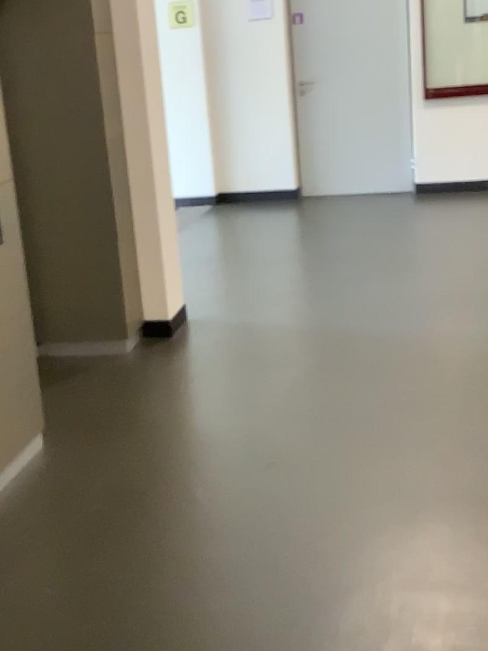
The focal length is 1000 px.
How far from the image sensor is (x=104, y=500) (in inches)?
138

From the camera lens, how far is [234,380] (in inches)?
179

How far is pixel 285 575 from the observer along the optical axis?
2.97 metres

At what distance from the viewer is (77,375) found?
476cm

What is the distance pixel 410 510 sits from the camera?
3.30 m

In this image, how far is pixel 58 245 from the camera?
4893 mm

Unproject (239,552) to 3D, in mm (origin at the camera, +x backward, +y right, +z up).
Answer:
(-3114, -17, -691)

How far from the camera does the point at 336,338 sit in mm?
4991

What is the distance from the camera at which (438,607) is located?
2.78 meters

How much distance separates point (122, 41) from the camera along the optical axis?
4781 mm
